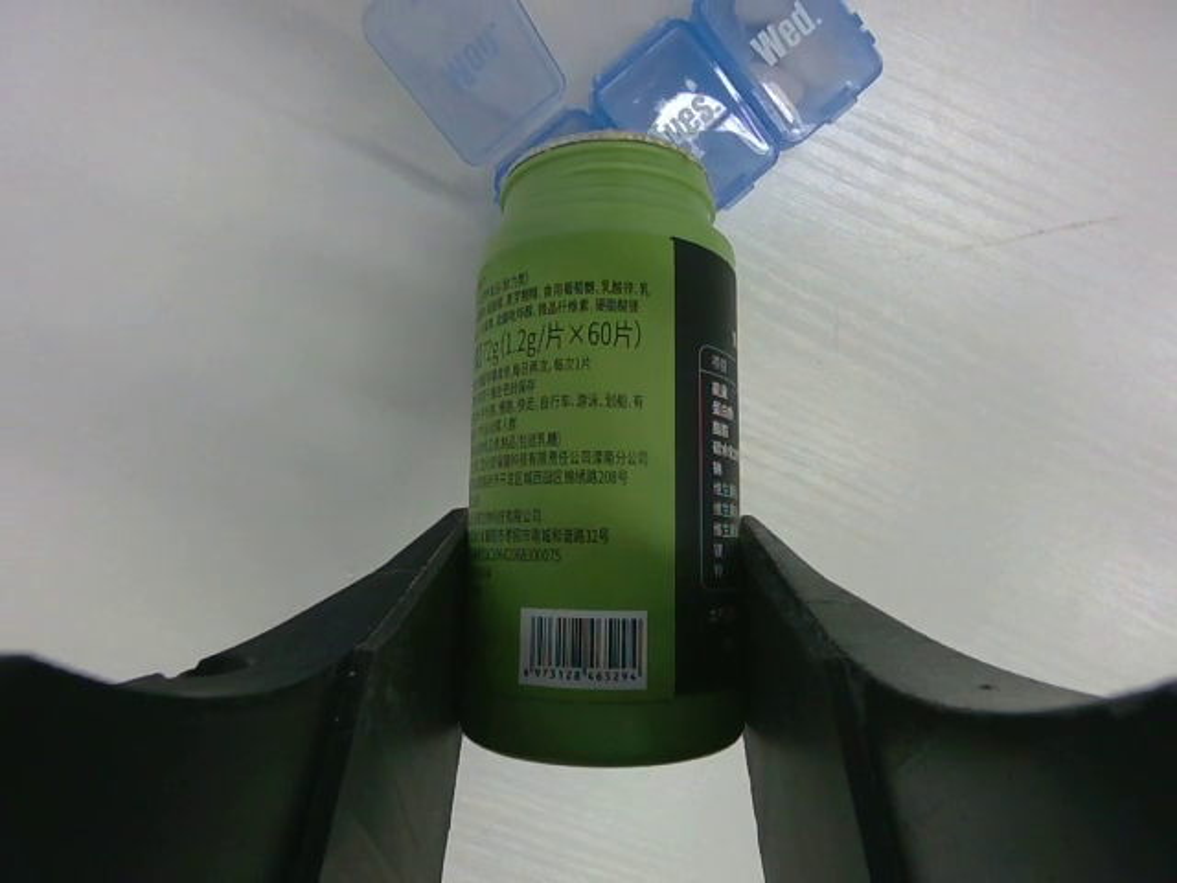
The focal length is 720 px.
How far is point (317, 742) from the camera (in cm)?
6.4
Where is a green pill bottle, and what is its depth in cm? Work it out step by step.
Pixel: (607, 606)
Endpoints: (603, 133), (603, 764)
Span in the image = 764 - 133 = 631 px
Real span ≈ 9.7 cm
Depth = focal length * real span / span in the image = 720 * 9.7 / 631 = 11.1 cm
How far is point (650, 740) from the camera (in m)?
0.10
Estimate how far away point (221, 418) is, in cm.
19.0
